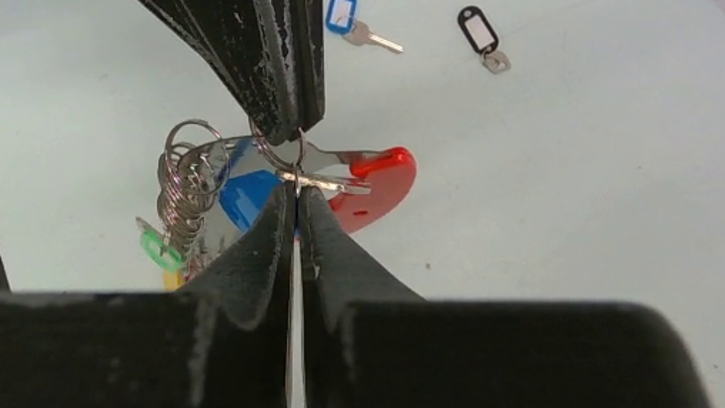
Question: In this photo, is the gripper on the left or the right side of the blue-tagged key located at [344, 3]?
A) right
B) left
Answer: B)

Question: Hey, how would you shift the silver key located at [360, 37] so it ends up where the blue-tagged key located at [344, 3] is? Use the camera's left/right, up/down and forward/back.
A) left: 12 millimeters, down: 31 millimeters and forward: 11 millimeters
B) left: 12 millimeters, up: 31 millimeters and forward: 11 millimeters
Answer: B)

